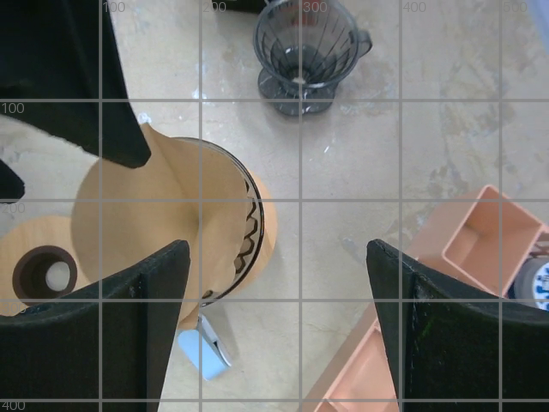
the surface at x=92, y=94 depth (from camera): 12.5 cm
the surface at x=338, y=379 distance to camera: 31.0 cm
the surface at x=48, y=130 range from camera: 11.3 cm
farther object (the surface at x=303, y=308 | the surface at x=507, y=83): The surface at x=507, y=83
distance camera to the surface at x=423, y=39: 43.1 cm
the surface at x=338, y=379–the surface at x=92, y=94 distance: 30.0 cm
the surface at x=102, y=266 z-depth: 19.5 cm
